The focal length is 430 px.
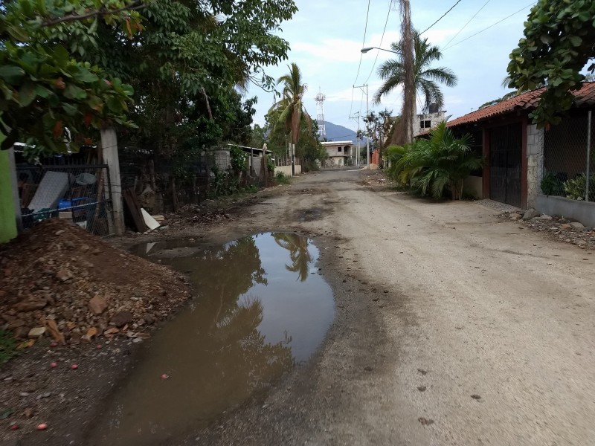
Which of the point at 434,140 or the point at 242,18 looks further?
the point at 434,140

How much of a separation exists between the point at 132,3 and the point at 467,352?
180 inches

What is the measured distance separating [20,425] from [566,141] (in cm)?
1205

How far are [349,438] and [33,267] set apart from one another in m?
4.04

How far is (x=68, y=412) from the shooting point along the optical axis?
313 centimetres

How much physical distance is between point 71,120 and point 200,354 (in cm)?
236

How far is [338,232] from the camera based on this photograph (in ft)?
32.9

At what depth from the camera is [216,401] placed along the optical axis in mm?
3229

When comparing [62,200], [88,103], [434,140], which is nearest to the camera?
[88,103]

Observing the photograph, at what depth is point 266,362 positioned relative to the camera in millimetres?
3848

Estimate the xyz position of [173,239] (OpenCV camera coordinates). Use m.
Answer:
(-2.77, 0.37, 9.59)

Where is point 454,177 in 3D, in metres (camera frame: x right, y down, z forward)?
(5.36, -1.56, 14.61)

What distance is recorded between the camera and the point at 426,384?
328 cm

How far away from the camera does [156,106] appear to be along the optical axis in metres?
13.4

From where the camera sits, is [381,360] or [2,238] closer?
[381,360]

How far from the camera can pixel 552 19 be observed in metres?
7.39

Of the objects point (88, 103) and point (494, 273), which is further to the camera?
point (494, 273)

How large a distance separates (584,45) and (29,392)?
9.34 metres

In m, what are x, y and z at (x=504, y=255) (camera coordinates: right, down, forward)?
(3.47, 0.54, 7.17)

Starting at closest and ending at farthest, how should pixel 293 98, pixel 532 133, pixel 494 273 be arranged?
pixel 494 273 → pixel 532 133 → pixel 293 98

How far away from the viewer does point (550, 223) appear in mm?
9344

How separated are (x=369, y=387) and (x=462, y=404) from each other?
0.67 meters

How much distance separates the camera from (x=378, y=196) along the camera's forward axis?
17953 mm
